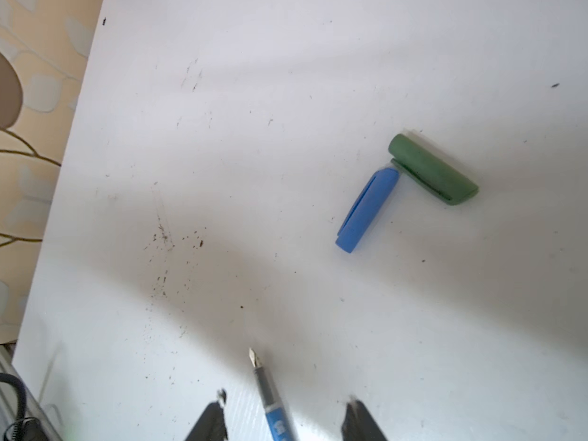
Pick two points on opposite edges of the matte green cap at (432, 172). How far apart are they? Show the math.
True span ~ 5.6 cm
Opposite edges: (390, 143), (468, 198)
Span in the image = sqrt((468 - 390)**2 + (198 - 143)**2) = 95 px
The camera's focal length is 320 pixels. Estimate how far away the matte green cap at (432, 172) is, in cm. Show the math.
Depth = focal length * true span / span in the image = 320 * 5.6 / 95 = 18.9 cm
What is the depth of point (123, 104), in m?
0.440
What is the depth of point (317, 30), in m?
0.266
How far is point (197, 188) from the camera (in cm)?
32.3
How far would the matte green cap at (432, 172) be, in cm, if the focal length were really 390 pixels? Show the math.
Depth = focal length * true span / span in the image = 390 * 5.6 / 95 = 23.0 cm
